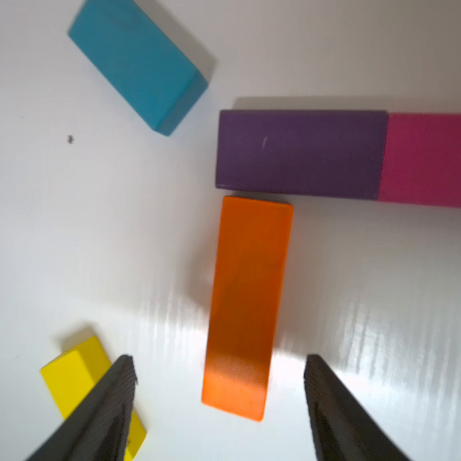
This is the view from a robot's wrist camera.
**Question:** Quick check: the orange block located at 255,221 or the yellow block located at 73,373, which is closer to the claw?
**Answer:** The orange block

**Question:** Compute the x-y correction (end-effector frame, no approach) needed to point the gripper at the purple block located at 306,152.
**Answer:** 1.3 inches to the right and 2.7 inches up

**Question:** With 2.2 inches more along my pointing direction, would I still be short of the purple block located at 306,152?
**Answer:** Nope

